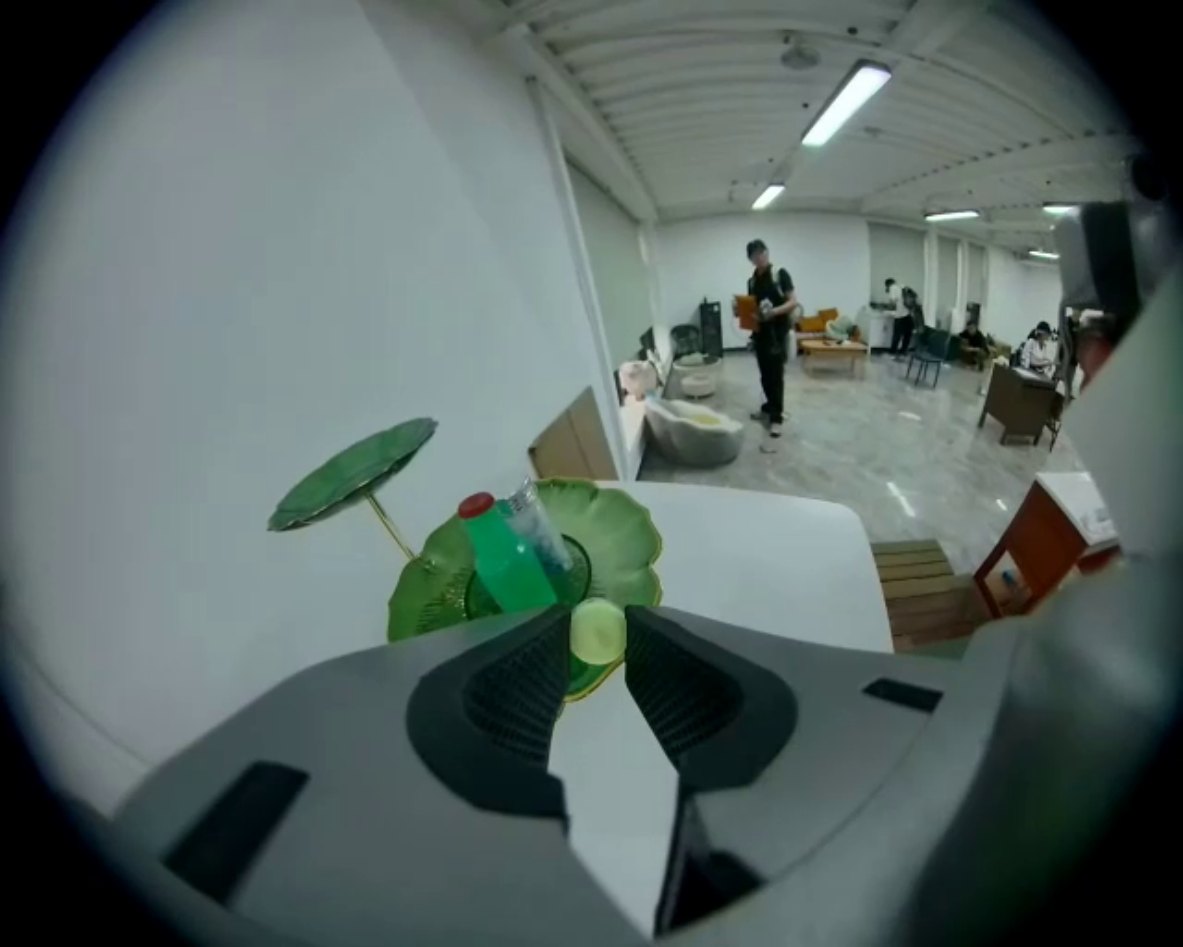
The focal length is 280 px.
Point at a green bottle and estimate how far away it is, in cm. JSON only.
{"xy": [511, 574], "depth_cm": 15.1}
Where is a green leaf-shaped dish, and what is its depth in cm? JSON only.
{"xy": [614, 541], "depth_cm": 20.8}
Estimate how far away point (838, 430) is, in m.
2.180
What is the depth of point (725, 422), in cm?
217.8
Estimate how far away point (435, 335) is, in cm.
54.1
